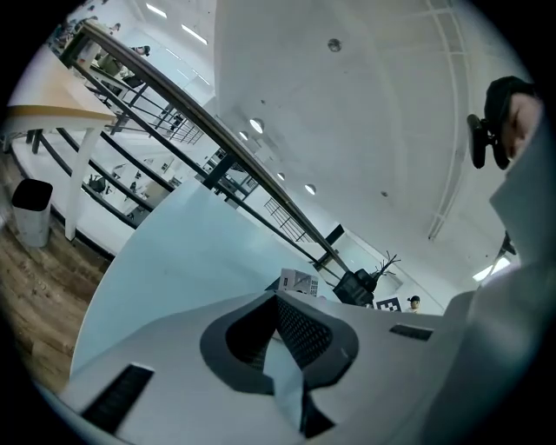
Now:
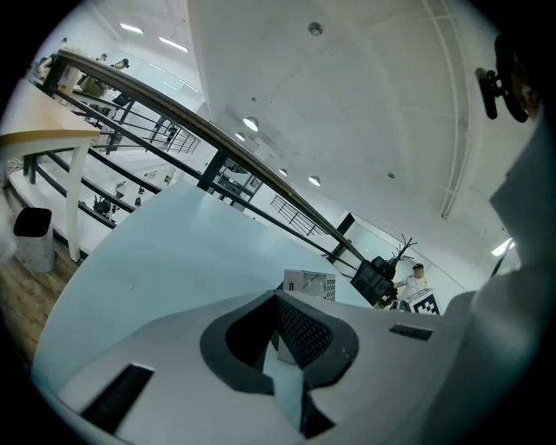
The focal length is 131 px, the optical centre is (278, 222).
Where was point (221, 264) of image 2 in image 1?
[227, 261]
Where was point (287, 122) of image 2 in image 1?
[291, 128]
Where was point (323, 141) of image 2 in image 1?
[324, 152]
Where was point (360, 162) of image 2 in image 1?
[356, 177]
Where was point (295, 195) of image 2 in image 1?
[292, 203]
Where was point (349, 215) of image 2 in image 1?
[339, 226]
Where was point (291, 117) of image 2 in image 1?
[296, 125]
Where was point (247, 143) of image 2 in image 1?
[249, 143]
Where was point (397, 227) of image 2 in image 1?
[384, 243]
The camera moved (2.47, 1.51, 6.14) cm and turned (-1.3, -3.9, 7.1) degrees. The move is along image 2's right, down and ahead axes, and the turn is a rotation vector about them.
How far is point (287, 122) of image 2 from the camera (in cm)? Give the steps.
In image 1: (291, 128)
Lens distortion: too large to triangulate
Estimated depth ≈ 355.6 cm
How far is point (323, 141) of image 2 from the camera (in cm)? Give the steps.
In image 1: (324, 152)
Lens distortion: too large to triangulate
Estimated depth ≈ 345.2 cm
